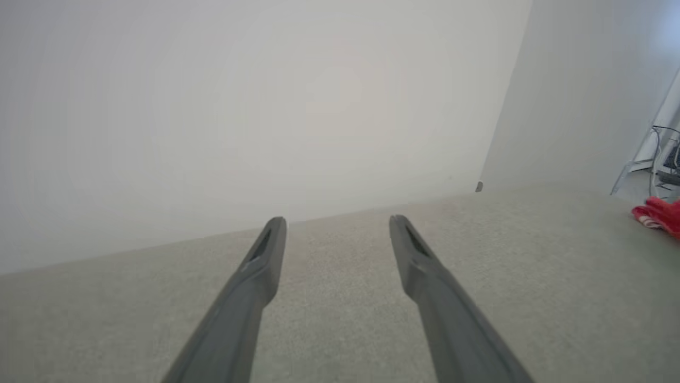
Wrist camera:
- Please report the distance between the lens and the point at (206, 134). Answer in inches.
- ~16.2in
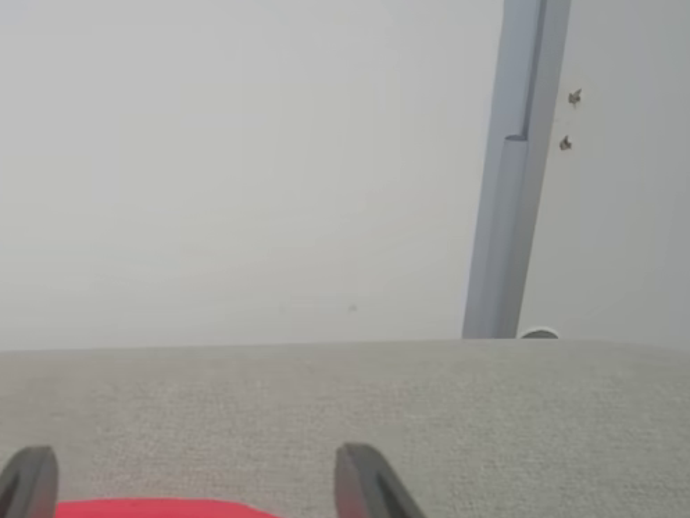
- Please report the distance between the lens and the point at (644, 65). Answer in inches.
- ~28.6in
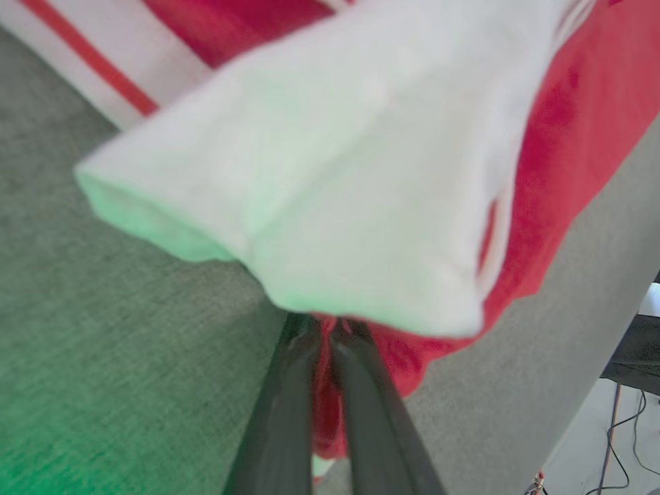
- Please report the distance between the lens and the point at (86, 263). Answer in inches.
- ~2.8in
